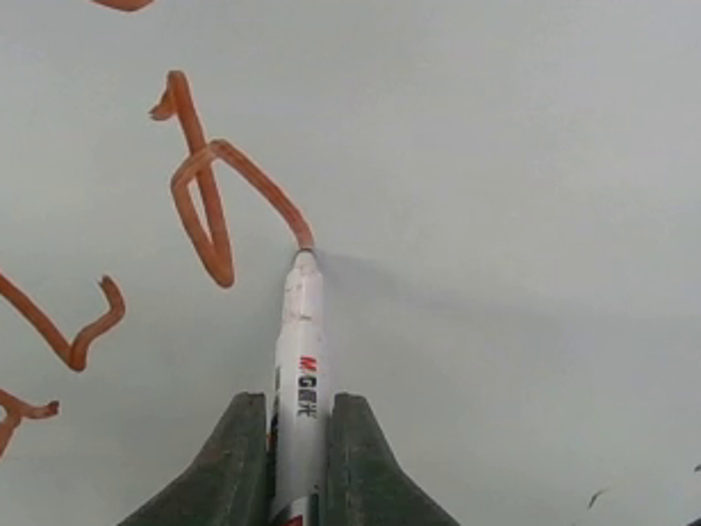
Point (x=331, y=451) has a depth from the camera of 11 centimetres.
The distance from the camera to point (x=538, y=94) is 17 centimetres.
As far as I can tell, point (x=215, y=1) is 15 centimetres from the camera.
As far as I can tell, point (x=540, y=171) is 18 centimetres from the camera.
Point (x=558, y=233) is farther from the camera than point (x=310, y=420) by 6 centimetres.
